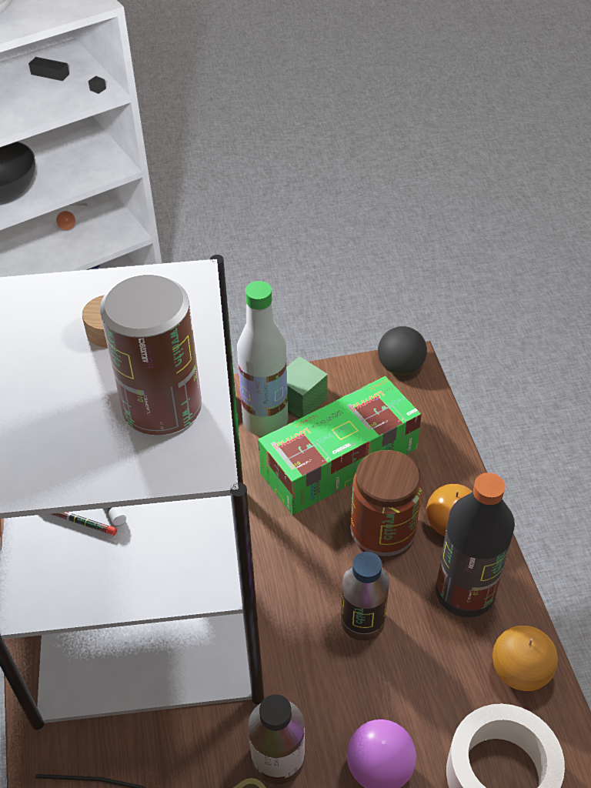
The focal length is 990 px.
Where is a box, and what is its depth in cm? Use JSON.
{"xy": [336, 443], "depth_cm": 119.1}
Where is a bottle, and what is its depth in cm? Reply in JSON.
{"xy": [277, 739], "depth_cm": 92.8}
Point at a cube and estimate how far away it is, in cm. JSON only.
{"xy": [305, 387], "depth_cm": 127.9}
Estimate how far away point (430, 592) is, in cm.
113.6
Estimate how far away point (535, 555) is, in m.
1.88
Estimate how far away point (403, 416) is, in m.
1.22
